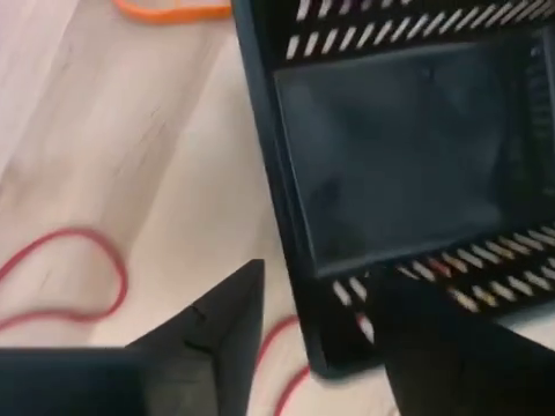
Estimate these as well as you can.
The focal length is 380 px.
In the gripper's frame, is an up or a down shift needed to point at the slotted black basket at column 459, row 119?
Up.
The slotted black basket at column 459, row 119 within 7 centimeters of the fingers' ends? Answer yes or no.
No.
